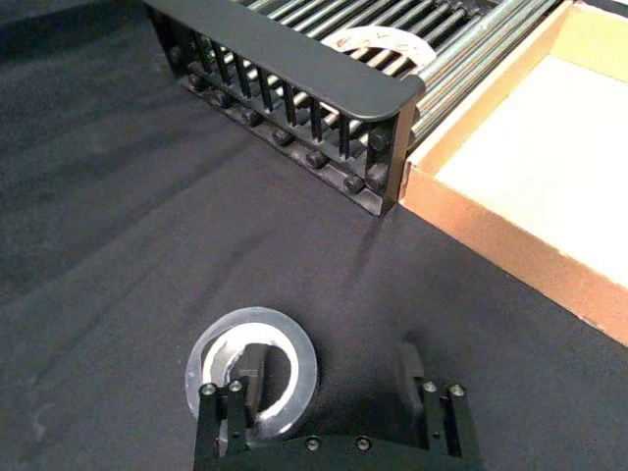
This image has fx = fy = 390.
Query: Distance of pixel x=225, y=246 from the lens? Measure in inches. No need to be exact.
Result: Approximately 9 inches.
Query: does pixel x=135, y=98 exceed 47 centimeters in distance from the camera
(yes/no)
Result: no
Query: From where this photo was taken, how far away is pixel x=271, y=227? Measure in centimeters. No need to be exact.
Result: It's about 24 centimeters away.
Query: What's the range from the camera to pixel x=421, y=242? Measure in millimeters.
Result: Approximately 226 millimeters.
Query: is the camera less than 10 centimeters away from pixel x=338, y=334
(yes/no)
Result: no
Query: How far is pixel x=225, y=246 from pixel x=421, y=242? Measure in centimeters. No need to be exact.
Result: 12 centimeters
